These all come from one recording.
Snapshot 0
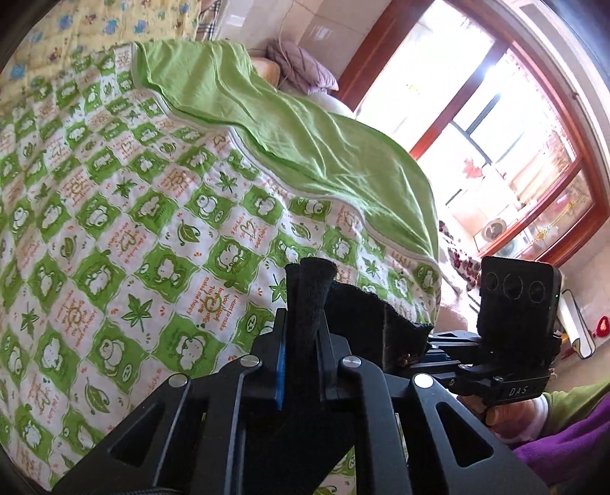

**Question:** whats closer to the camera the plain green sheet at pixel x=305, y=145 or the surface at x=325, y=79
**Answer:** The plain green sheet at pixel x=305, y=145.

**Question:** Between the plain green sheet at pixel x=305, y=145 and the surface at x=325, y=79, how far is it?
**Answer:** Roughly 1217 millimetres.

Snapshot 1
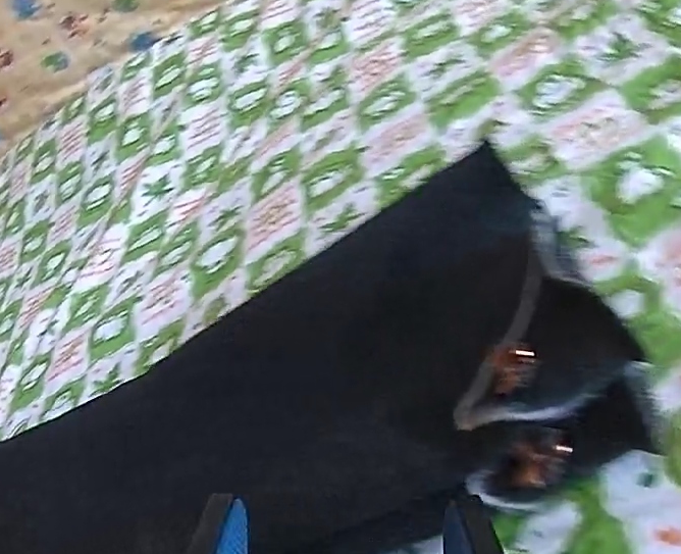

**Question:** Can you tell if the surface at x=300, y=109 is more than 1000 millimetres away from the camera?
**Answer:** Nope.

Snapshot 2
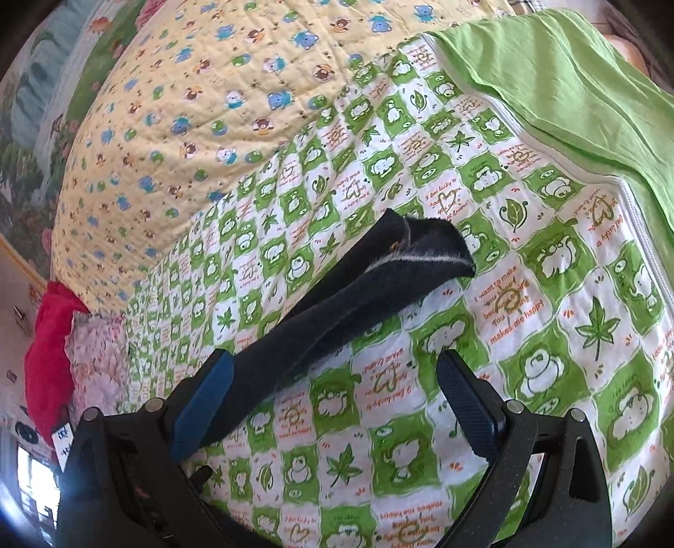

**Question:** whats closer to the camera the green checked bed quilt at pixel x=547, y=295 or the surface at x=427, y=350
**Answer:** The green checked bed quilt at pixel x=547, y=295.

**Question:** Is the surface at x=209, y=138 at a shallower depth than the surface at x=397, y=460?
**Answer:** Nope.

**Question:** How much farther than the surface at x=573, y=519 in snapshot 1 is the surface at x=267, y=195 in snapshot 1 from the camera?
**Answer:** Roughly 250 millimetres.

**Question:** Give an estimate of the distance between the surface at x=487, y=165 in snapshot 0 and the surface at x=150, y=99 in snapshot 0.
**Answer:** Roughly 3735 millimetres.

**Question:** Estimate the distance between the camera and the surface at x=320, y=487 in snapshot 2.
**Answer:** Roughly 130 millimetres.

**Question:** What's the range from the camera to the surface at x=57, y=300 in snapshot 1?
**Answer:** Roughly 458 millimetres.

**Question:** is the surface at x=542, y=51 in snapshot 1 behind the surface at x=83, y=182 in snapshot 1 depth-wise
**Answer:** Nope.

